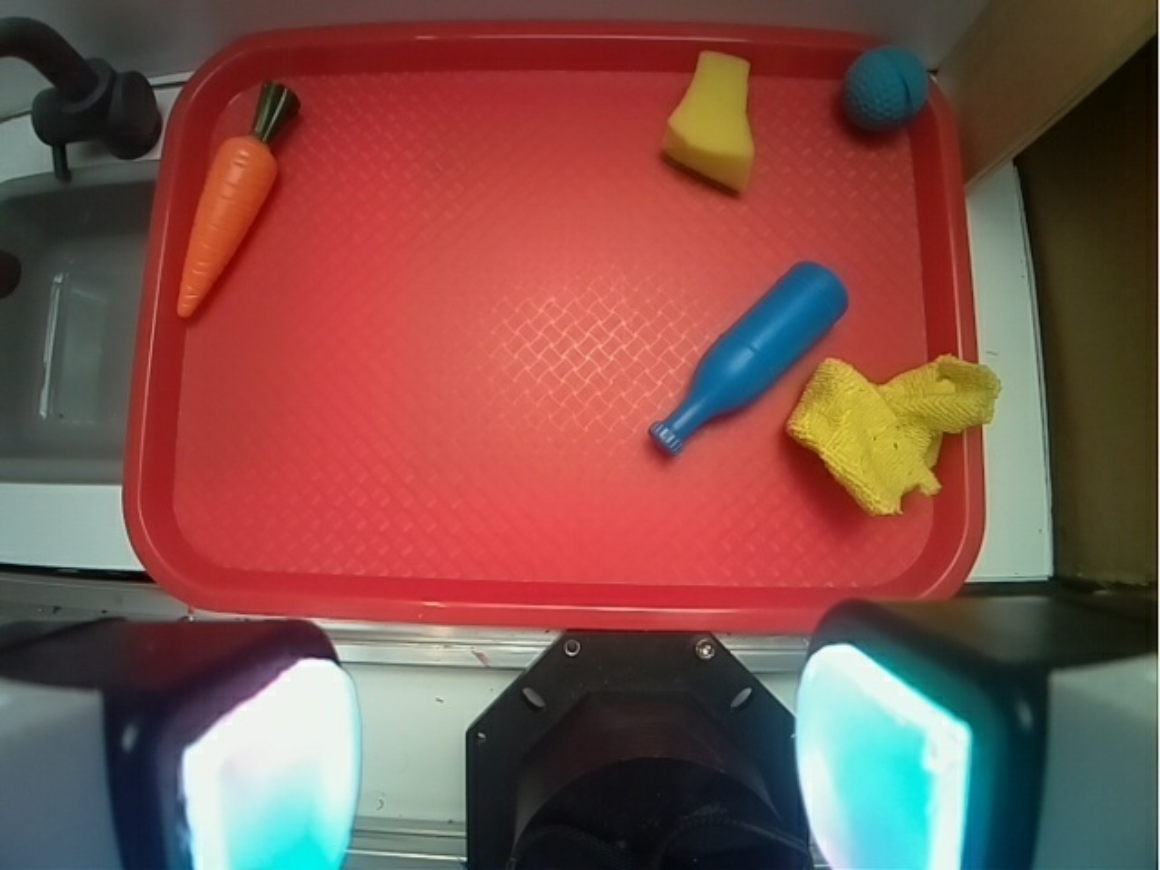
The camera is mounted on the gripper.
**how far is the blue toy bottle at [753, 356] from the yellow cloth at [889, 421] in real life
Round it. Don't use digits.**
Six centimetres.

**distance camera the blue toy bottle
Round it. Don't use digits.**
Twenty-seven centimetres.

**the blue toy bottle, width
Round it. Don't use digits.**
Three centimetres.

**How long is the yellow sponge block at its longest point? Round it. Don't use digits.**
Six centimetres.

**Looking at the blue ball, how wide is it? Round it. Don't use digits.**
Four centimetres.

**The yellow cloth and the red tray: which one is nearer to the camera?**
The yellow cloth.

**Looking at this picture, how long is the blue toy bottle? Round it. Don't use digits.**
Twelve centimetres.

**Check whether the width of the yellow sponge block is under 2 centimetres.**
No.

